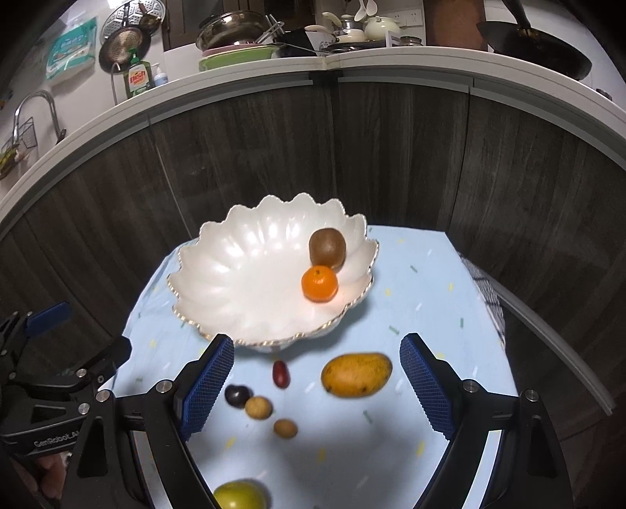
**How far apart, point to point, are the red date seen at (281,374) and the brown kiwi seen at (327,248)?
(A) 9 cm
(B) 17 cm**
B

**between the white counter seen at (325,63) and the checked cloth seen at (487,294) which is further from camera
(A) the white counter
(B) the checked cloth**
A

**how far away is the brown kiwi seen at (327,248) from the camera in this shot
(A) 7 cm
(B) 15 cm
(C) 32 cm**
C

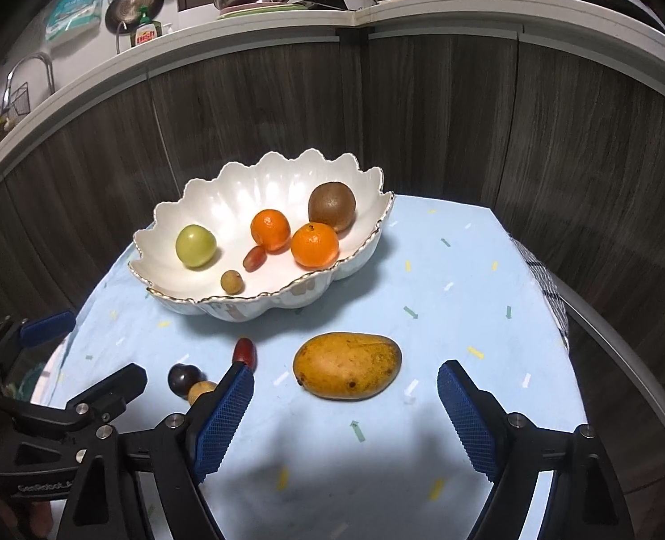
**How far apart, point to point, are the point at (500,85) and the point at (139,296)?
(A) 54 cm
(B) 37 cm**
A

**between the white scalloped bowl seen at (162,222) and the point at (208,421) which is further from camera
(A) the point at (208,421)
(B) the white scalloped bowl seen at (162,222)**
B

**how far away is the point at (201,124) from the camera in this shot
(A) 433 cm
(B) 94 cm
(C) 202 cm
(D) 44 cm**
D

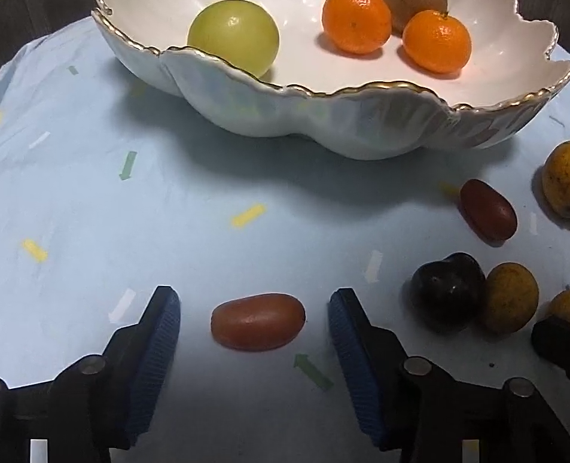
**How far apart, point to point, are the green fruit seen at (233,37) and the red oblong tomato seen at (259,321)?
(A) 21 cm
(B) 34 cm
(C) 13 cm**
C

**between the red oblong tomato seen at (259,321) and the green fruit seen at (233,37) which is further from camera
(A) the green fruit
(B) the red oblong tomato**
A

**how far away is the point at (503,359) from the camera in this shot
(A) 25 cm
(B) 12 cm
(C) 102 cm
(D) 50 cm**
B

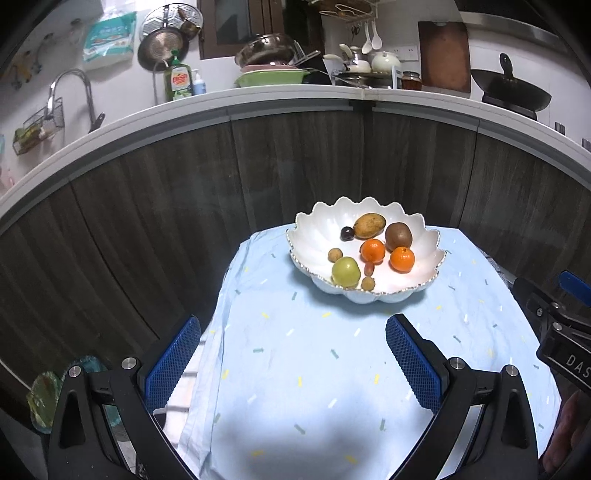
**How far apart, point to point, are the white scalloped ceramic bowl seen at (425,236) and the yellow-brown mango seen at (368,225)?
(A) 12 cm
(B) 53 cm
(C) 25 cm
(D) 111 cm**
A

**between the green apple seen at (345,271) and the brown kiwi seen at (398,235) which is further from camera
(A) the green apple
(B) the brown kiwi**
B

**how far away is the point at (325,94) from the camera in this shot
(A) 26 cm
(B) 97 cm
(C) 50 cm**
C

